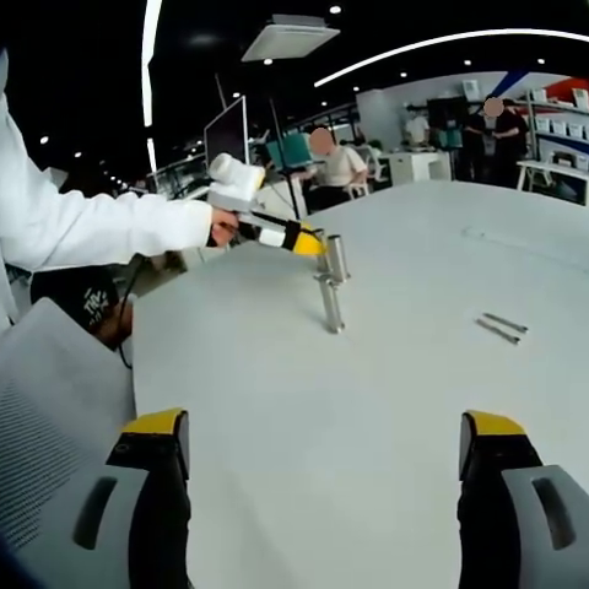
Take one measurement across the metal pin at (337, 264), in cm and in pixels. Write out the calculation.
Real span ≈ 6.4 cm
Endpoints: (332, 236), (341, 282)
Span in the image = √((341 - 332)² + (282 - 236)²) = 47 px
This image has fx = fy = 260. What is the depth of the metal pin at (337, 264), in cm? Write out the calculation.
Distance from the camera = focal length · real span / span in the image = 260 · 6.4 / 47 = 35.4 cm
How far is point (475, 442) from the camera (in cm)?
7.3
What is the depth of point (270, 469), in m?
0.156
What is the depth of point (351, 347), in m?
0.246
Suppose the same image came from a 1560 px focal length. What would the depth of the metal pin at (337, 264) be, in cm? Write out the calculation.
Distance from the camera = focal length · real span / span in the image = 1560 · 6.4 / 47 = 212.4 cm
